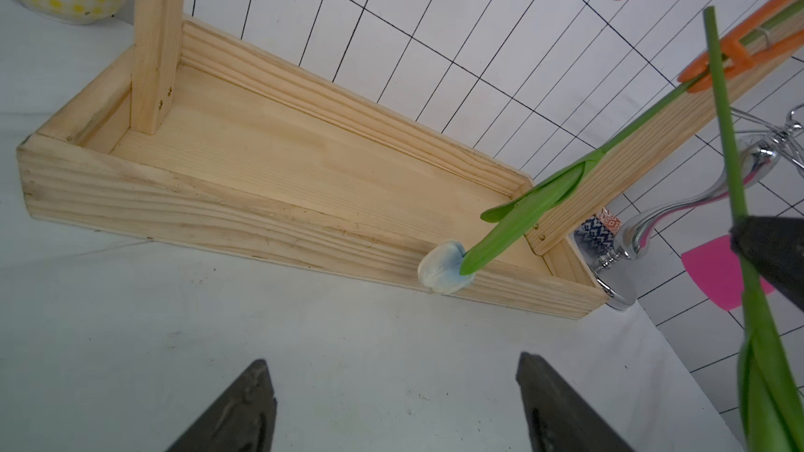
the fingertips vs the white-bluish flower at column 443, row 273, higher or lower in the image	lower
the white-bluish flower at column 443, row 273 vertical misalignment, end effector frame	down 78 millimetres
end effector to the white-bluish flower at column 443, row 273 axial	131 millimetres
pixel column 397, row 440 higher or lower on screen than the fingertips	lower
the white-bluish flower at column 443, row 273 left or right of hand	right
